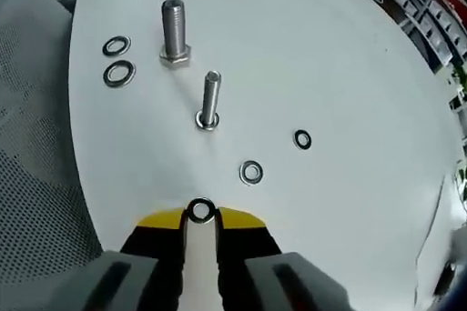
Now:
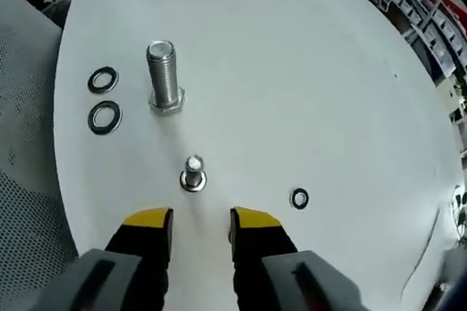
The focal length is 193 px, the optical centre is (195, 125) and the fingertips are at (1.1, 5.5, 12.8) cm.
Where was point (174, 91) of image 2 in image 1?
[182, 44]
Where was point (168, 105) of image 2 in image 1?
[178, 57]
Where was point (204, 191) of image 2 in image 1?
[218, 130]
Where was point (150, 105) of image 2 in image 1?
[161, 59]
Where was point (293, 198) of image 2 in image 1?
[296, 138]
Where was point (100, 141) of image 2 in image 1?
[115, 93]
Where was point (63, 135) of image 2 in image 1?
[79, 92]
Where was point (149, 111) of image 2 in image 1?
[160, 65]
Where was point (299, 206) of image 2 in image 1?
[302, 146]
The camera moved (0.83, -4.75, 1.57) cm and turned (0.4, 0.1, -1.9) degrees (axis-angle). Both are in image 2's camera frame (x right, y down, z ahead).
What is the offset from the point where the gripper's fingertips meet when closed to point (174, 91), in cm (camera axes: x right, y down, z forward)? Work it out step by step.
Match in image 1: (182, 44)
Lens distortion: too large to triangulate
Depth by eye ≈ 15.1 cm
Right of the camera = (x - centre x) · depth / focal length = (174 - 195) · 15.1 / 193 = -1.6 cm
Down from the camera = (y - centre y) · depth / focal length = (91 - 125) · 15.1 / 193 = -2.7 cm
Offset = (right, down, depth) - fingertips = (-1.6, -2.7, 15.1) - (1.1, 5.5, 12.8) = (-2.7, -8.2, 2.3) cm
Between the fingers? no
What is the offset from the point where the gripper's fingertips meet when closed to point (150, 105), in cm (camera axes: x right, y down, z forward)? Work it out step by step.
Match in image 1: (161, 59)
Lens distortion: small
Corrected for the turn = (161, 59) rotated by (-0.4, -0.1, 1.9) degrees = (163, 59)
Shift in y = 59 - 105 = -46 px
Pixels from centre = 59 - 125 = -66 px
Depth = (focal length · move down - pixels from centre · move ahead) / shift = (193 · (-4.75) - (-66) · 1.57) / (-46) = (-916.75 - (-103.62)) / (-46) = -813.13 / (-46) = 17.7 cm
Right of the camera = (x - centre x) · depth / focal length = (150 - 195) · 17.7 / 193 = -4.1 cm
Down from the camera = (y - centre y) · depth / focal length = (105 - 125) · 17.7 / 193 = -1.8 cm
Offset = (right, down, depth) - fingertips = (-4.1, -1.8, 17.7) - (1.1, 5.5, 12.8) = (-5.2, -7.3, 4.9) cm
Between the fingers? no
